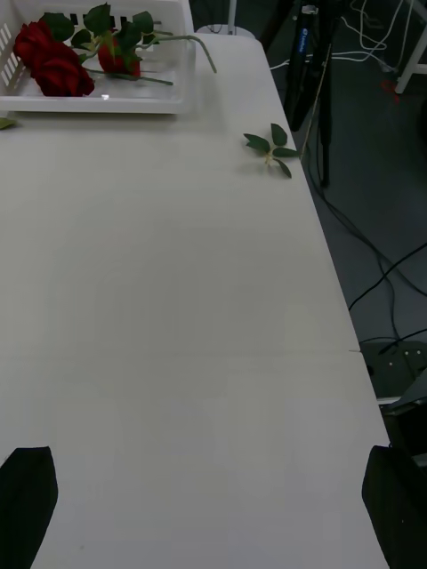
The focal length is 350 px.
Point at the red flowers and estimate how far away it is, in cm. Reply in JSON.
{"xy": [62, 65], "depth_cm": 59.2}
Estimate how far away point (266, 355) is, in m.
0.394
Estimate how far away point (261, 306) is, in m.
0.430
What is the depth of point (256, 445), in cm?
33.8
